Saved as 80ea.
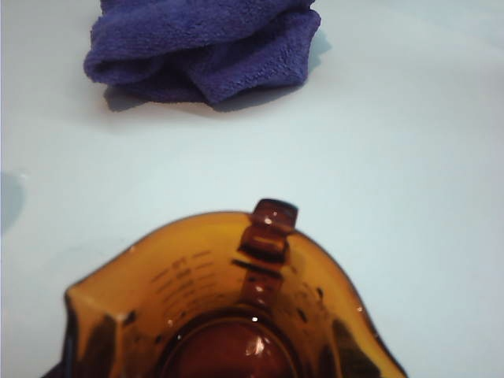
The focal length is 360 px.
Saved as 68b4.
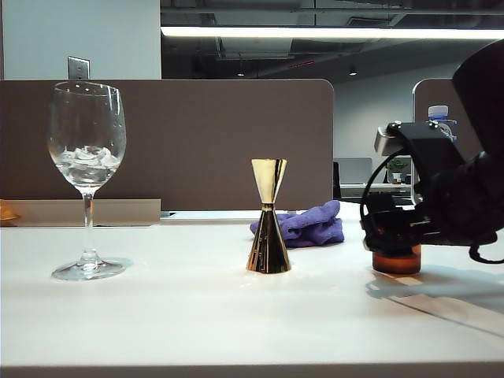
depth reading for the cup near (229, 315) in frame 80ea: 124 millimeters
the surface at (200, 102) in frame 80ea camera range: 209 millimeters
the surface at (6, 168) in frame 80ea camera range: 171 millimeters
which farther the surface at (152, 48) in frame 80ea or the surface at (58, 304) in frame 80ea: the surface at (152, 48) in frame 80ea
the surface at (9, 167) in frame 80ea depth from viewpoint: 172 millimeters
